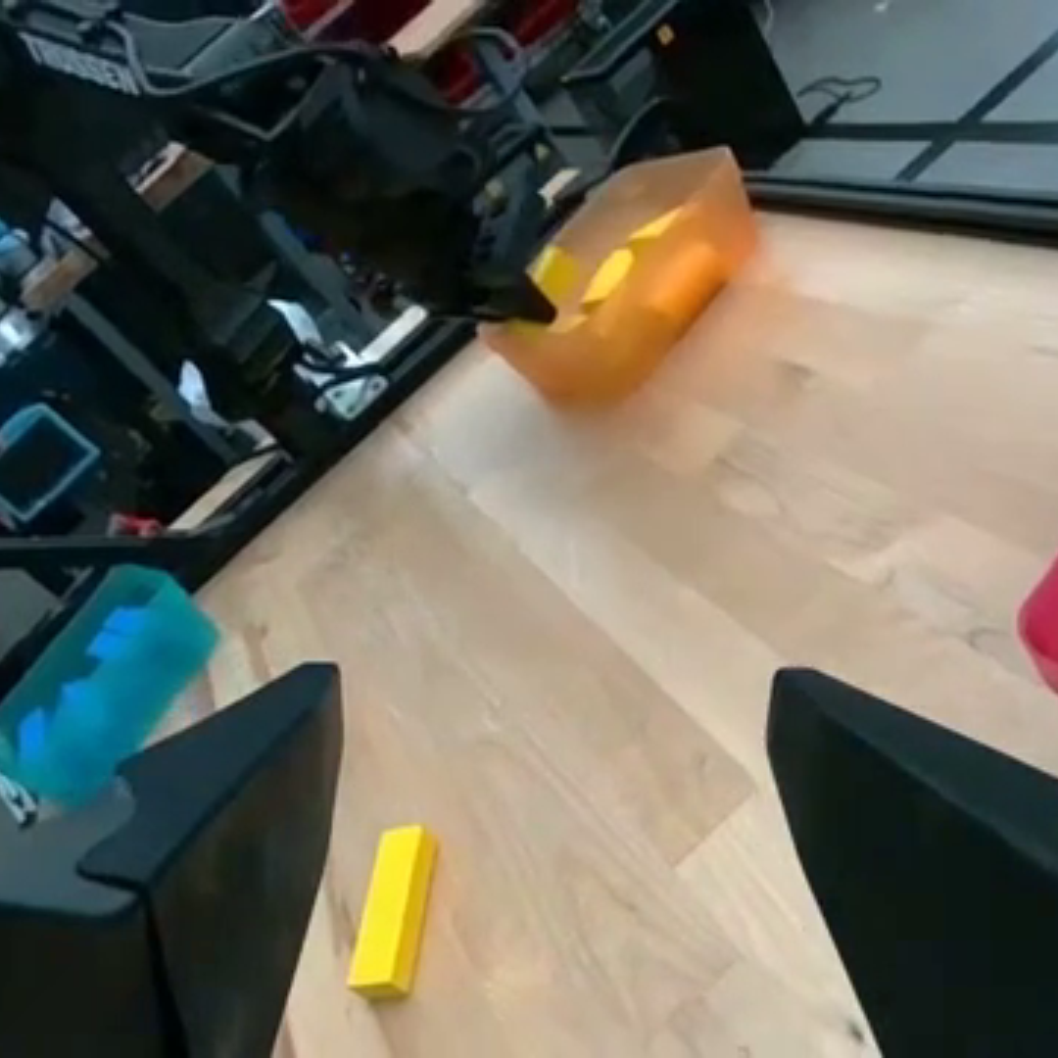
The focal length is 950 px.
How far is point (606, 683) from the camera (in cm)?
46.4
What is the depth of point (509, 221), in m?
0.558
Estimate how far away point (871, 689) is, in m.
0.373
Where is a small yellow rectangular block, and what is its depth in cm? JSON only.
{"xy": [404, 853], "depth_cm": 45.0}
